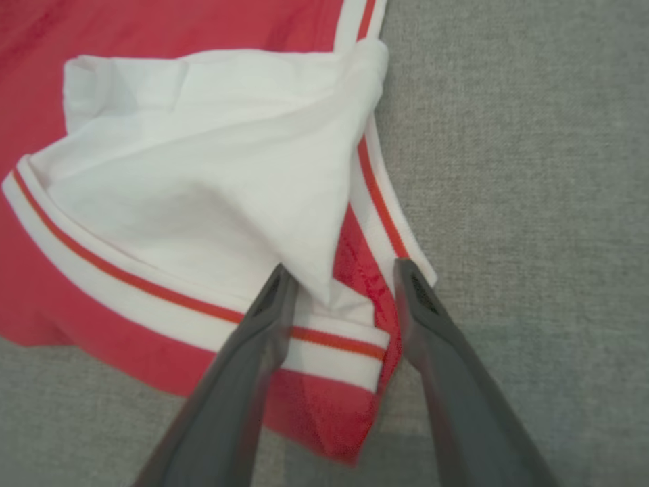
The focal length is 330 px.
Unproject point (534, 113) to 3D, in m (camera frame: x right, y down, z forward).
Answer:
(0.067, -0.042, 0.103)

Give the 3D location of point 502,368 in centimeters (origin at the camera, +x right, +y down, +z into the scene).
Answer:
(4.8, 3.4, 8.8)

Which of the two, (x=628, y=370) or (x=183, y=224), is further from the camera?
(x=183, y=224)

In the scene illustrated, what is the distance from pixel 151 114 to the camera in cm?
13.6

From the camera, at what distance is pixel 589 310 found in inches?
3.40

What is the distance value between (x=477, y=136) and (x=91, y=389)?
0.16 metres

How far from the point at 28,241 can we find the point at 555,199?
0.20 m

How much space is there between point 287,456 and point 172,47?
0.549 ft

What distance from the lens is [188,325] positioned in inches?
4.47

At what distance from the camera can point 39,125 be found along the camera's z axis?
0.15 m

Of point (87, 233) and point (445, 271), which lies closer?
point (445, 271)

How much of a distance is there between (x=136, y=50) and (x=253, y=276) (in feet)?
0.41

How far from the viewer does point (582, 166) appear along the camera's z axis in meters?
0.10

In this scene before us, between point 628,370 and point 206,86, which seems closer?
point 628,370

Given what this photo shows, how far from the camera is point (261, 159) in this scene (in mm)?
112

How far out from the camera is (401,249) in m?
0.10

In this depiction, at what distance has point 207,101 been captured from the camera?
13.2 cm

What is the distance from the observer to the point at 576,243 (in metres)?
0.09

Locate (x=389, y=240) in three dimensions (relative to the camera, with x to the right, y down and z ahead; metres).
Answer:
(0.021, -0.001, 0.104)

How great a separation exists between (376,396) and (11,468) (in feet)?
0.45
